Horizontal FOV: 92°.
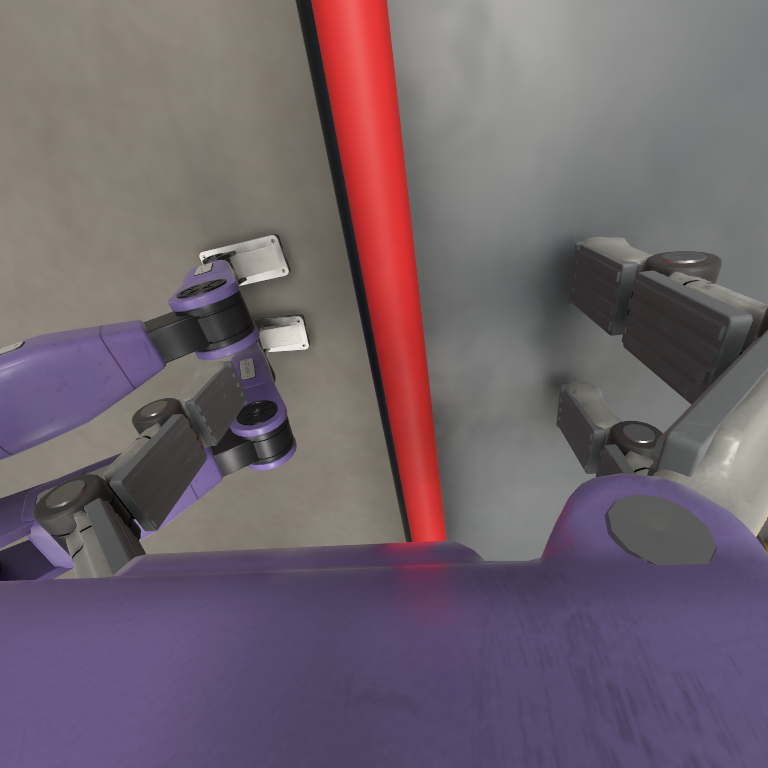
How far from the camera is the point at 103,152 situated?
2.703ft

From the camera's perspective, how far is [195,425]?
5.15 inches

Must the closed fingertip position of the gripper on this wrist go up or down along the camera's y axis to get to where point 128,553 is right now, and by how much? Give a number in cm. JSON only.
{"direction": "down", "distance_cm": 4.3}

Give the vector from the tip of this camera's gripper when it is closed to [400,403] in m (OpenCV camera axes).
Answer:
(0.002, 0.015, -0.011)

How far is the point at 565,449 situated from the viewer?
178 millimetres

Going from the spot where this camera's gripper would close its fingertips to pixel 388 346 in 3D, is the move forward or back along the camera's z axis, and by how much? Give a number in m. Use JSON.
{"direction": "back", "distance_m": 0.022}

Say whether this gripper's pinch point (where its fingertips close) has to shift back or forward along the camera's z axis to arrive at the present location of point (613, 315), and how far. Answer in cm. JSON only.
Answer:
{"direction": "back", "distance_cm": 4.6}

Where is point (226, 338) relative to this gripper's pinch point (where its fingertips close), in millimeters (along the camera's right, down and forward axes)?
(-218, -54, 357)

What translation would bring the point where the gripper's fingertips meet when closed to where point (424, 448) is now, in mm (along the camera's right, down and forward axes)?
(13, 34, 1)

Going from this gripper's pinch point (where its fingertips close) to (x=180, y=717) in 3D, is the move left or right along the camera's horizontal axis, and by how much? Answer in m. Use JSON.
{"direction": "left", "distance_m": 0.017}

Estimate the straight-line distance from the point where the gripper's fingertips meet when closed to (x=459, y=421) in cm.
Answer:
4.8

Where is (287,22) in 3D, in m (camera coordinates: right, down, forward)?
(-0.182, -0.680, 0.697)

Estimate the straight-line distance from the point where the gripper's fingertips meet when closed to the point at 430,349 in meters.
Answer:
0.018

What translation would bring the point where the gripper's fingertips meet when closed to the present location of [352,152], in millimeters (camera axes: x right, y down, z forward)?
(-12, -52, -51)

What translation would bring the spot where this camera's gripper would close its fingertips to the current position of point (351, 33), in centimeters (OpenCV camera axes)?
(-1.1, -7.1, -6.3)

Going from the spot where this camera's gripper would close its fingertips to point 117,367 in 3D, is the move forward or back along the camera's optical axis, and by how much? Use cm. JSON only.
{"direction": "forward", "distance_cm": 29.4}

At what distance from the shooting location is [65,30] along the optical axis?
719 millimetres

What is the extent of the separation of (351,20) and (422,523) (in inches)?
6.72
